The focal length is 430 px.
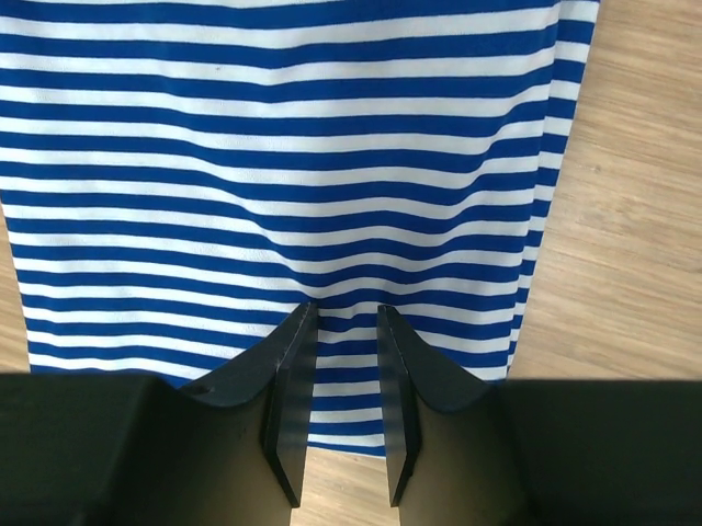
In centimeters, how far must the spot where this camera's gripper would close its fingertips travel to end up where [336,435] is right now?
5.4

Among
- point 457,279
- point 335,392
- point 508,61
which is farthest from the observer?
point 335,392

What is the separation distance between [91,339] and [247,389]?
130mm

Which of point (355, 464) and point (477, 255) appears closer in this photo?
point (477, 255)

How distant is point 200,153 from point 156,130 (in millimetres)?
17

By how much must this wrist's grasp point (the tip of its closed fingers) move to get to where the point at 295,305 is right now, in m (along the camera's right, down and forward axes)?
(-0.018, -0.003, 0.005)

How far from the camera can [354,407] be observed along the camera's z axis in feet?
0.539

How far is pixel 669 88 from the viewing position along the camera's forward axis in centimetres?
12.3

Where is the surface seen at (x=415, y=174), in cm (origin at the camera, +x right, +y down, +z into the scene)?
(1.9, -2.7, 13.3)

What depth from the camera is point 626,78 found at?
0.124 meters

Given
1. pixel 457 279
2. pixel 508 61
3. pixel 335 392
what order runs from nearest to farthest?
pixel 508 61, pixel 457 279, pixel 335 392

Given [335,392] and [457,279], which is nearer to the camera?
[457,279]

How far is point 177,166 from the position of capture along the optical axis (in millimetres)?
144

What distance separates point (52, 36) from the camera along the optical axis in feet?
0.437

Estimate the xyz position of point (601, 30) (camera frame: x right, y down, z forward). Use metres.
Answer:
(0.071, -0.067, 0.122)

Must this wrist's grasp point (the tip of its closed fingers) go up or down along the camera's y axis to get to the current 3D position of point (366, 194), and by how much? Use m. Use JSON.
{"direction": "up", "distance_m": 0.040}

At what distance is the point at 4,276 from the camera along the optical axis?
0.180 meters

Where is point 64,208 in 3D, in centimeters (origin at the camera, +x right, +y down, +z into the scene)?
(-10.4, -1.9, 15.3)

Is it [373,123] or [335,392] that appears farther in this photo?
[335,392]

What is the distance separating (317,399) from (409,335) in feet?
0.231

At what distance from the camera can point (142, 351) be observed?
16.8 cm

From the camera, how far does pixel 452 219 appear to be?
136 mm

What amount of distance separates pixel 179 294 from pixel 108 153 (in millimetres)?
54

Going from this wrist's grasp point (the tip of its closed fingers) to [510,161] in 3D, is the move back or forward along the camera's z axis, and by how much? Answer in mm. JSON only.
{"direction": "back", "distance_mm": 20}

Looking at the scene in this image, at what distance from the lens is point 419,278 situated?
0.473ft

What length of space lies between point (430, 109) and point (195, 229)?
0.291 ft

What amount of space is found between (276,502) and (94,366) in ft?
0.431
